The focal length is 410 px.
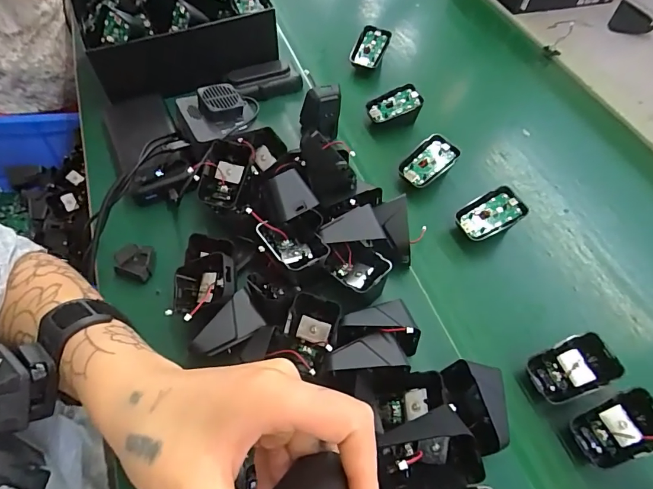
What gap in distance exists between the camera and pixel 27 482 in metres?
0.23

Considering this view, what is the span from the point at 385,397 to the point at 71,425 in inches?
10.29

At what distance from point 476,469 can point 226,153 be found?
35.4 cm

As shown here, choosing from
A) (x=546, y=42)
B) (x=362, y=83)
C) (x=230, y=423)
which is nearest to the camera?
(x=230, y=423)

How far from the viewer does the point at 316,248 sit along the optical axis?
1.258ft

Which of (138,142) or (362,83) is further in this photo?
(362,83)

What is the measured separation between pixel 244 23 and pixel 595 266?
503 millimetres

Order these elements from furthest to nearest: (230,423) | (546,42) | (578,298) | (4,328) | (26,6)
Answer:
(26,6), (546,42), (578,298), (4,328), (230,423)

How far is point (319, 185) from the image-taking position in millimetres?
424

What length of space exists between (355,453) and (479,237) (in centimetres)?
32.2

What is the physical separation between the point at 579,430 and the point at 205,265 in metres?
0.34

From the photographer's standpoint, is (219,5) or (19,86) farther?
(19,86)

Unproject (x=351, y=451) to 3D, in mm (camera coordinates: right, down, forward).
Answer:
(10, 87, 173)

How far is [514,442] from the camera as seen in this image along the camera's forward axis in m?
0.35

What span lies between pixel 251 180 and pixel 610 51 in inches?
26.41

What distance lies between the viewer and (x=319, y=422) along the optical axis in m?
0.17

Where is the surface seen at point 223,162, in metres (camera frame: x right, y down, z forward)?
(-0.108, -0.086, 0.432)

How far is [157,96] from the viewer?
20.16 inches

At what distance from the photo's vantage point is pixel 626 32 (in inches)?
28.95

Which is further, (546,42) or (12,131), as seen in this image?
(12,131)

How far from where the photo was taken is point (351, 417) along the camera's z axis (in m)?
0.17

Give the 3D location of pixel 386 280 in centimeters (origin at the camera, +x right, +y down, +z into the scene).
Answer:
(5.9, 3.6, 40.9)

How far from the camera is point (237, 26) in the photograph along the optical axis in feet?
1.68
